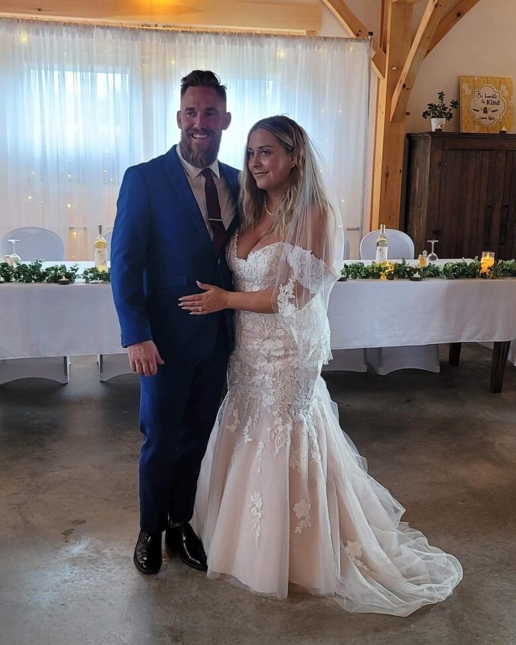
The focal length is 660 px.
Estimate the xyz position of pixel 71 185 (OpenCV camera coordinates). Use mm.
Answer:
(-1794, -1314, 6336)

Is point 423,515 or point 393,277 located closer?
point 423,515

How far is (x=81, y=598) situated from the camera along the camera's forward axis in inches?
85.1

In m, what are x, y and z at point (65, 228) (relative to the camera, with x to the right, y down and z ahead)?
(-1.86, -0.91, 6.38)

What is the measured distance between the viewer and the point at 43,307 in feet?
11.4

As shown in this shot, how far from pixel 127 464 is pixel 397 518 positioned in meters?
1.31

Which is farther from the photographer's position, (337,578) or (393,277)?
(393,277)

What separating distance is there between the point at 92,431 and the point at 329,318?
1.46 metres

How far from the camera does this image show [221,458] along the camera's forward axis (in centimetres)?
229

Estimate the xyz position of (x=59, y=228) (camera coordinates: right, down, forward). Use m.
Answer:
(-1.91, -0.91, 6.37)

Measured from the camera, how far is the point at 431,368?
4.64 metres

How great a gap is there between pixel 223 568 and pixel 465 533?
1.02 meters

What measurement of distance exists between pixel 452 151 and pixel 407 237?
1.56 m

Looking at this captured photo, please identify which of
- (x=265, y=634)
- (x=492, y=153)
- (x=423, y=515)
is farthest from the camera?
(x=492, y=153)

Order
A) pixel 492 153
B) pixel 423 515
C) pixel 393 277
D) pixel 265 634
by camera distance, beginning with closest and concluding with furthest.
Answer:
pixel 265 634 < pixel 423 515 < pixel 393 277 < pixel 492 153

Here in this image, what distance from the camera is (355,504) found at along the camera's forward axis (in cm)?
228

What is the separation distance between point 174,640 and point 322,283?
3.88ft

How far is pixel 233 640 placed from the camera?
1.98 m

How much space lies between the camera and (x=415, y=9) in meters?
6.65

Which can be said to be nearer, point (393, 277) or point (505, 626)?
point (505, 626)

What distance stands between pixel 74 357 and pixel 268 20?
386 cm

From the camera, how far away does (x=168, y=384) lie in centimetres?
213

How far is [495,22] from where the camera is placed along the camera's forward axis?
698cm
